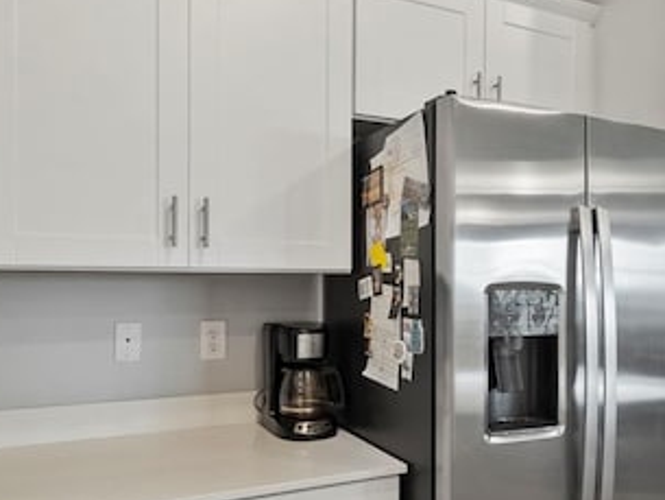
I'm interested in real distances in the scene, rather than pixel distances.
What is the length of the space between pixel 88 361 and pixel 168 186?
595mm

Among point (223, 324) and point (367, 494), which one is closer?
point (367, 494)

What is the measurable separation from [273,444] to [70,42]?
1.14m

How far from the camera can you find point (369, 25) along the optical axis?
2.02 m

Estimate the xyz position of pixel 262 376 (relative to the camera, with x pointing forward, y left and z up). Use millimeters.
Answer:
(2161, 215, -412)

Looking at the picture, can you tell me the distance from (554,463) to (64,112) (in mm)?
1462

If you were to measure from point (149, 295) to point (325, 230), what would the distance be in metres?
0.58

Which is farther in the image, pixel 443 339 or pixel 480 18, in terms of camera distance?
pixel 480 18

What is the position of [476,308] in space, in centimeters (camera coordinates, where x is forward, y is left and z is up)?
(150, -34, -14)

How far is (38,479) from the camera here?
1597 mm

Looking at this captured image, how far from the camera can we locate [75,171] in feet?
5.68

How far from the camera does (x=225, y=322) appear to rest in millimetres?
2153

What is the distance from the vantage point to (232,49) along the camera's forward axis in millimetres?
1877

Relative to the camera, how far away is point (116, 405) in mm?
2007

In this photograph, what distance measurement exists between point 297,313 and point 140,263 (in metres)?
0.61

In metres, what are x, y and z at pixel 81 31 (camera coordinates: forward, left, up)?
(1.75, 0.59, 0.52)

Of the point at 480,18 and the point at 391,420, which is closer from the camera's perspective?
the point at 391,420

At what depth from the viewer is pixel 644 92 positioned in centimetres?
212

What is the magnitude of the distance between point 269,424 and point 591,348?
98 centimetres

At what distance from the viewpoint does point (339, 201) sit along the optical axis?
6.46ft

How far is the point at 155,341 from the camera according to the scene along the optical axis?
2077 millimetres
